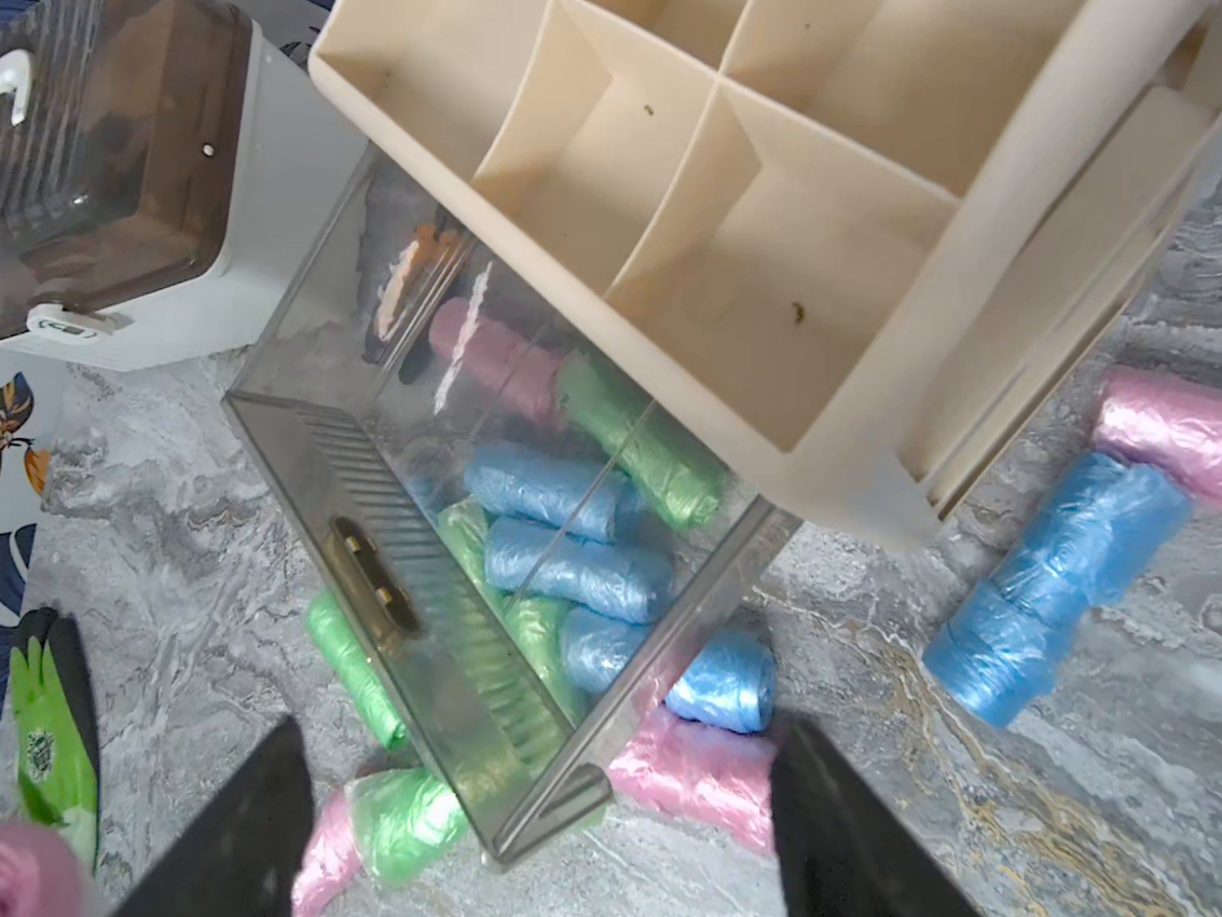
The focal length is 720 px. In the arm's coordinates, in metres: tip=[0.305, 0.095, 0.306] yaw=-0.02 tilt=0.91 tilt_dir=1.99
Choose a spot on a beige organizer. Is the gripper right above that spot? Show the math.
Beige organizer: pixel (773, 58)
Where the gripper would land: (855, 667)
Error right in the image ≈ 0.031 m, after correcting for the viewing angle (in raw pixels, the point is left of the landing spot)
Error up in the image ≈ 0.121 m
Image right, in the arm's axes = (cos(yaw), sin(yaw)) = (cos(-0.02), sin(-0.02)) = (1.000, -0.020)
Image up, in the arm's axes = (-sin(yaw), cos(yaw)) = (0.020, 1.000)
Move = error right × image right + error up × image up = 0.031 × (1.000, -0.020) + 0.121 × (0.020, 1.000) = (0.033, 0.120) m
Goal = tip + move = (0.305, 0.095) + (0.033, 0.120) = (0.338, 0.215) m
Distance to move = √(0.033² + 0.120²) = 0.124 m
Lined up (within 0.02 m)? 0.124 ≥ 0.02, so no
